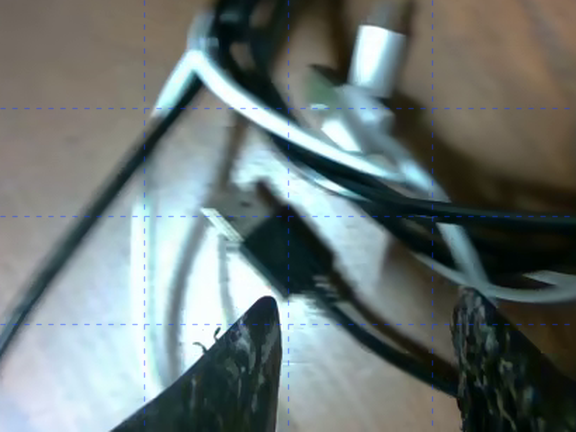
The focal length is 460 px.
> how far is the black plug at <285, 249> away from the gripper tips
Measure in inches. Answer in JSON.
{"answer_in": 1.4}
